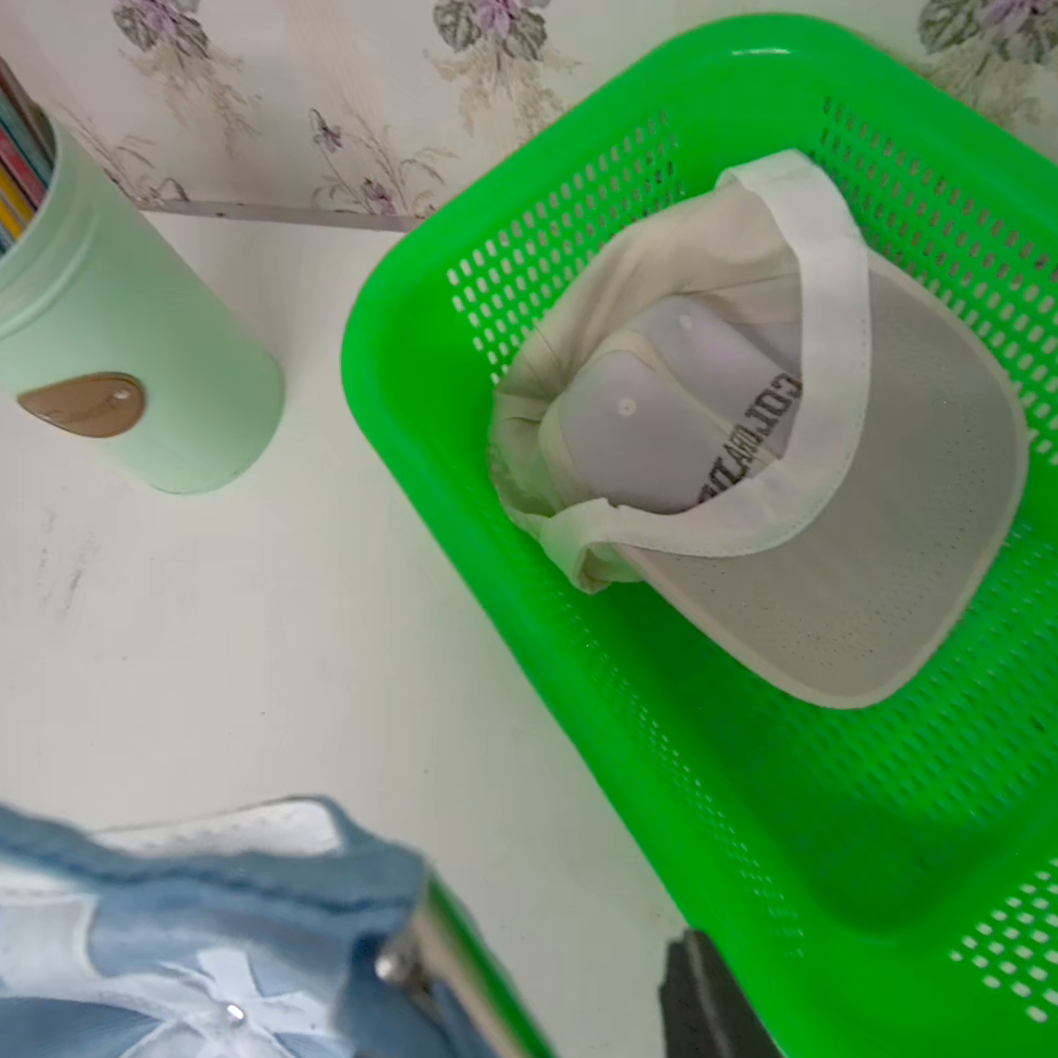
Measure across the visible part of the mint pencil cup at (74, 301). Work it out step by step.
Real size ≈ 9.7 cm
Edges: (12, 396), (136, 209)
Apparent size = sqrt((136 - 12)^2 + (396 - 209)^2) = 224 px
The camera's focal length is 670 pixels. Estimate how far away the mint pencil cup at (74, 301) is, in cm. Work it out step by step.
Depth = focal length * real size / apparent size = 670 * 9.7 / 224 = 29.0 cm
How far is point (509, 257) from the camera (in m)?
0.320
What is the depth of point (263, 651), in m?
0.363
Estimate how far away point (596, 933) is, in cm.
29.1
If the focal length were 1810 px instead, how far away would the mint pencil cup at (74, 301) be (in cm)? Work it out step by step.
Depth = focal length * real size / apparent size = 1810 * 9.7 / 224 = 78.4 cm
